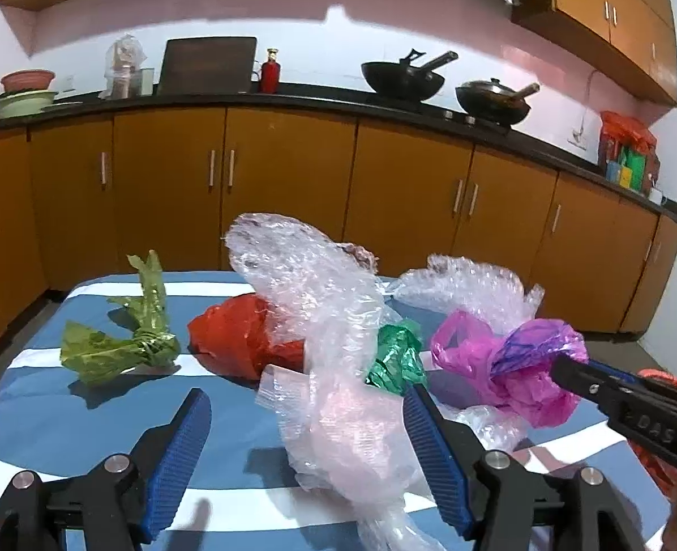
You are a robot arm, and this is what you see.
viewer distance to pixel (x=93, y=79) (centimeters)	120.5
larger camera distance pixel (x=355, y=22) or pixel (x=21, y=236)	pixel (x=355, y=22)
camera range to pixel (x=390, y=234) (centimeters)	110.9
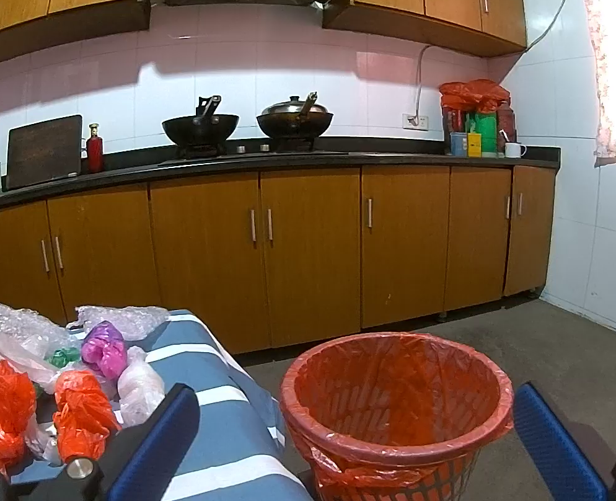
viewer distance to pixel (x=114, y=457) (centimeters)	7.4
larger camera distance pixel (x=170, y=304) or pixel (x=51, y=379)	pixel (x=170, y=304)
camera range to pixel (x=532, y=410) (centimeters)	8.9
